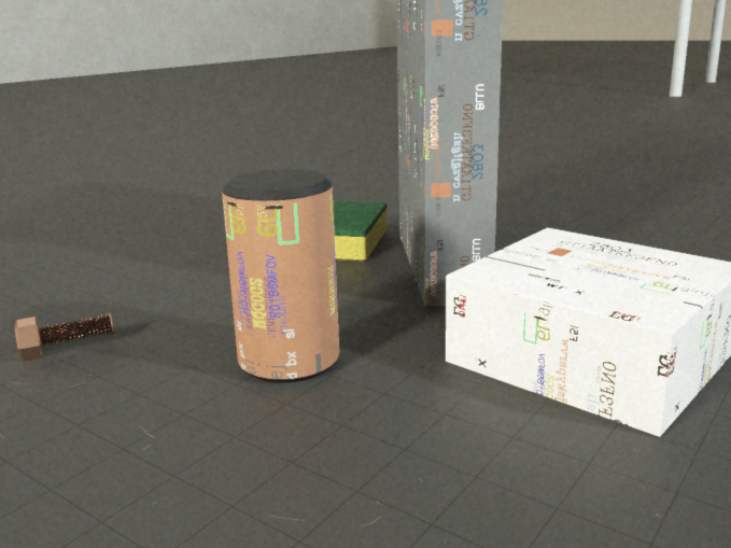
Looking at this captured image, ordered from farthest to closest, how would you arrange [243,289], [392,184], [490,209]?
[392,184]
[490,209]
[243,289]

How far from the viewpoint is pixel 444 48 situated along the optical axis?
485 millimetres

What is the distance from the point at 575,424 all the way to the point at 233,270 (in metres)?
0.215

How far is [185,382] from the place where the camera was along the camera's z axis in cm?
45.0

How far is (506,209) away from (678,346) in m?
0.454

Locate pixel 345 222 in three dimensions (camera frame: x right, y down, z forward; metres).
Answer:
(-0.019, -0.049, 0.674)

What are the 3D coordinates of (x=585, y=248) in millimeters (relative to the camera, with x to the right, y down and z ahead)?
(149, -18, 486)

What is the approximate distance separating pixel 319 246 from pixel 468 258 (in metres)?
0.157

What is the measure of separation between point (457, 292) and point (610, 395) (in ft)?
0.354

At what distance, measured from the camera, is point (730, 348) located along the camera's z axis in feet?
1.499

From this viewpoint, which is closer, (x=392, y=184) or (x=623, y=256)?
(x=623, y=256)

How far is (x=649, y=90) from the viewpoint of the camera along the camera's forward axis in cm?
187.3

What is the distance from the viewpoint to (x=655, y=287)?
0.415 metres

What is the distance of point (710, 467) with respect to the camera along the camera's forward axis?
354 mm

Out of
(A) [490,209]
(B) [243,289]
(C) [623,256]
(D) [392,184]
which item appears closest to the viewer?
(B) [243,289]

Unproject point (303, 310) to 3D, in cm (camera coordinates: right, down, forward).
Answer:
(-3.7, 2.2, 42.8)

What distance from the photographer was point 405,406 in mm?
416

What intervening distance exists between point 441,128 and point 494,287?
5.46 inches

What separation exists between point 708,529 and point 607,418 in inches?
3.57

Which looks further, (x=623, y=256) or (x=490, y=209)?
(x=490, y=209)

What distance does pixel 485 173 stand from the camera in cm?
51.7

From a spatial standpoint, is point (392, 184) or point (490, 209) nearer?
point (490, 209)

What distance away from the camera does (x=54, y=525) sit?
0.327 m
